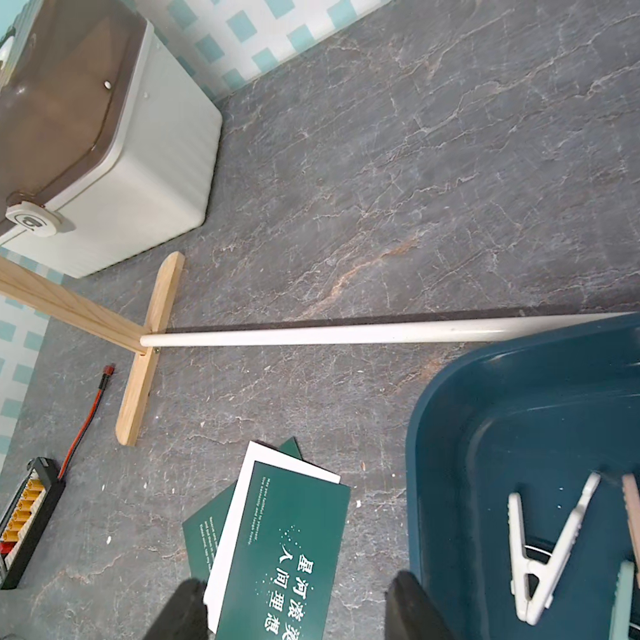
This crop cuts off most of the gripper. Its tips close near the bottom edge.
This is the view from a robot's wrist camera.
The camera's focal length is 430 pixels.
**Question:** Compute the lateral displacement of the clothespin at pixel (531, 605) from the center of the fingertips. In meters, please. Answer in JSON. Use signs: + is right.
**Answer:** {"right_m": 0.120}

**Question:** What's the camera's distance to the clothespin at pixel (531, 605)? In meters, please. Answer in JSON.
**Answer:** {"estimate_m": 0.222}

